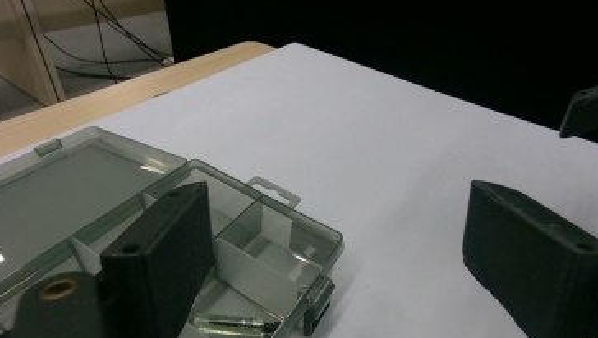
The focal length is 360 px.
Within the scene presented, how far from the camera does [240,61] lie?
1.875ft

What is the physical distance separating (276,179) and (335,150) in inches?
3.09

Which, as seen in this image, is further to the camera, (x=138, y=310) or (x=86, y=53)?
(x=86, y=53)

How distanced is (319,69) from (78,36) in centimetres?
194.6

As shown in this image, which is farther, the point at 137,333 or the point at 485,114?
the point at 485,114

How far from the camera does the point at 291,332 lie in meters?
0.19

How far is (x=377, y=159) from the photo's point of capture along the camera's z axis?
0.36 metres

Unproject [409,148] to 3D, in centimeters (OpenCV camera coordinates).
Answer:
(12.0, -2.2, 38.1)

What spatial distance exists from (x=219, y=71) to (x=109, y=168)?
0.28m

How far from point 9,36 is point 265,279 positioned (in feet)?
5.21

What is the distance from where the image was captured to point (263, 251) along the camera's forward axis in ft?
0.83

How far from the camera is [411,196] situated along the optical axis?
319 mm

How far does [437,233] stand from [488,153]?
158mm

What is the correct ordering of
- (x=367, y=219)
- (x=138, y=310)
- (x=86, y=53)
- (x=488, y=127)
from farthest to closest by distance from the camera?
1. (x=86, y=53)
2. (x=488, y=127)
3. (x=367, y=219)
4. (x=138, y=310)

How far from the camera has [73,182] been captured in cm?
28.7

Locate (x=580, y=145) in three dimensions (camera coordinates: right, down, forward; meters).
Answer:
(0.342, -0.029, 0.418)

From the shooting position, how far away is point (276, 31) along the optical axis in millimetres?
1051

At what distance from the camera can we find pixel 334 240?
225 mm

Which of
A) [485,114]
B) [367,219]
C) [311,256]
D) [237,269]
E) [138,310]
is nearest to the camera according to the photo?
[138,310]

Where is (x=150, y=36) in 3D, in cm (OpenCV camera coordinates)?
(-77.7, -69.3, 190.7)

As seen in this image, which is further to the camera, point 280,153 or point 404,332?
point 280,153

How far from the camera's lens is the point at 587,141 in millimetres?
425

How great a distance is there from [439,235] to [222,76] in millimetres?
338
